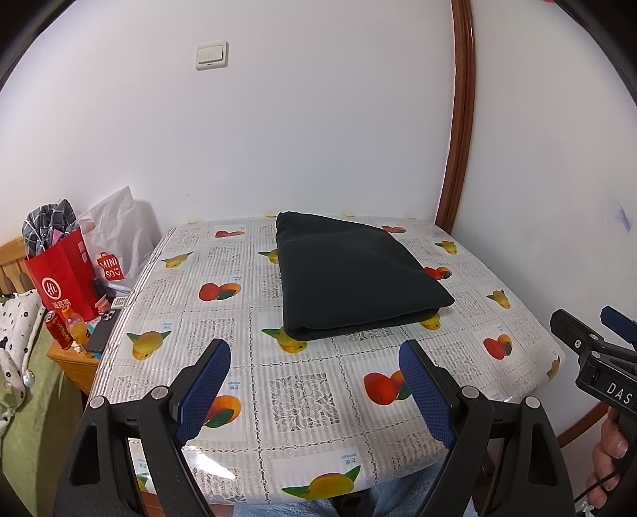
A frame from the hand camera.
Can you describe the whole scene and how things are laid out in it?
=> A table with a fruit-and-newsprint patterned cover stands against a plain white wall, with folded dark fabric lying on it. To the left are shopping bags on a small wooden surface beside something covered in green, and a light switch is on the wall above. Black gripper arms with blue pads reach in from the bottom, and a hand is visible at the right edge.
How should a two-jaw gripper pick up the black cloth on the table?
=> Pinch a folded edge or corner gently and lift slowly so it doesn't drag or unfold.
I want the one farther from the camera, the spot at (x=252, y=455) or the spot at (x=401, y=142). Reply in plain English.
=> The spot at (x=401, y=142) is further away.
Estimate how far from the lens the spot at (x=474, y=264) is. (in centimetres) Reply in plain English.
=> Maybe 58.6 centimetres.
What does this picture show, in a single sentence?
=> It shows two black grippers with blue pads in front of a patterned tabletop that holds a folded black cloth, in a white-walled room.
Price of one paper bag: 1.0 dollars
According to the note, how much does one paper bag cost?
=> One paper bag costs 1.0 dollars.
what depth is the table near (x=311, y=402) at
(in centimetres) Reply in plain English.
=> Looks like 28.2 centimetres.
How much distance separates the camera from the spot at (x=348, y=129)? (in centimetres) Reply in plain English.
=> That's 62.7 centimetres.
